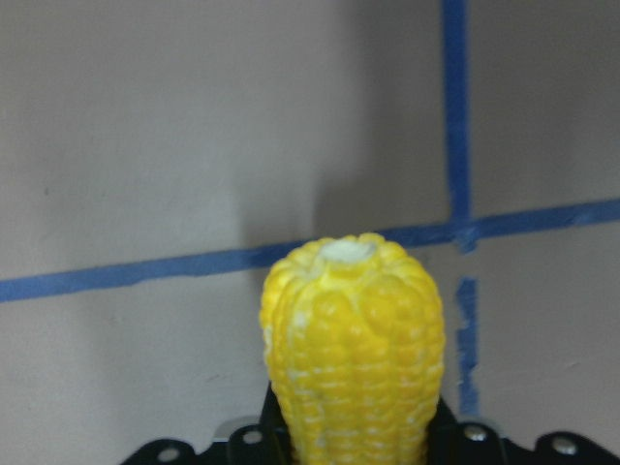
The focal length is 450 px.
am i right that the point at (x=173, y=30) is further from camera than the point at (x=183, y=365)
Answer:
no
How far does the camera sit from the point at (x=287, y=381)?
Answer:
roughly 131 mm
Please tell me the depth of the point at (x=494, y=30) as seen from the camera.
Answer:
roughly 195 mm
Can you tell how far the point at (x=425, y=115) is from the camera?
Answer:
roughly 202 mm
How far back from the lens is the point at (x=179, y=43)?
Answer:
roughly 195 mm
